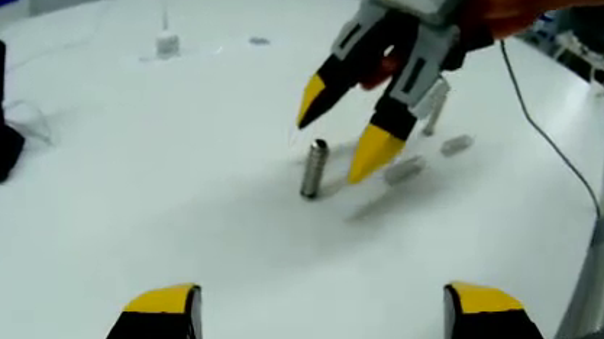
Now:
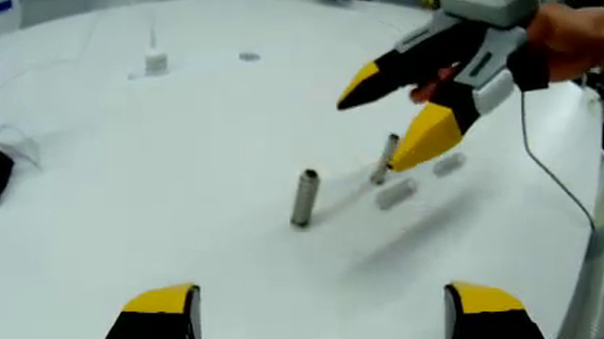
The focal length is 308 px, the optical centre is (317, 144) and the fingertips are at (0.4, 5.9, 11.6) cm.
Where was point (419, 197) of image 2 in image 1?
[427, 175]
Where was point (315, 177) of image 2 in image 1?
[324, 147]
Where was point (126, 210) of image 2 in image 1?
[135, 186]
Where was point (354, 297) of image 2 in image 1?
[361, 271]
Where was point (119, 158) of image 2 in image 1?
[130, 134]
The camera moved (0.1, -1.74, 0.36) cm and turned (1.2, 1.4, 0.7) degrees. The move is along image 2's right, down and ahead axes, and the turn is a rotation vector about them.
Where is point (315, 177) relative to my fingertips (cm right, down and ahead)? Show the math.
Same point in image 1: (324, 147)
Lens distortion: small
With the camera's turn undone = (324, 147) rotated by (-1.2, -1.4, -0.7) degrees = (317, 153)
Parallax in y = 153 - 177 = -24 px
Pixels from centre = 153 - 144 = 9 px
Depth = (focal length · move down - pixels from centre · move ahead) / parallax = (308 · (-1.74) - 9 · 0.36) / (-24) = (-535.92 - 3.24) / (-24) = -539.16 / (-24) = 22.5 cm
Right of the camera = (x - centre x) · depth / focal length = (315 - 317) · 22.5 / 308 = -0.1 cm
Down from the camera = (y - centre y) · depth / focal length = (177 - 144) · 22.5 / 308 = 2.4 cm
Offset = (right, down, depth) - fingertips = (-0.1, 2.4, 22.5) - (0.4, 5.9, 11.6) = (-0.5, -3.5, 10.9) cm
Would closing now pinch that exact spot? no
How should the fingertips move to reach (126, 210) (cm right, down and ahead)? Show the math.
Same point in image 1: (135, 186)
Lens distortion: too large to triangulate
Estimated depth ≈ 22.7 cm
Right of the camera ≈ -16.7 cm
Down from the camera ≈ 5.8 cm
Offset = (right, down, depth) - fingertips = (-16.7, 5.8, 22.7) - (0.4, 5.9, 11.6) = (-17.1, -0.1, 11.1) cm
Would closing now pinch that exact spot? no
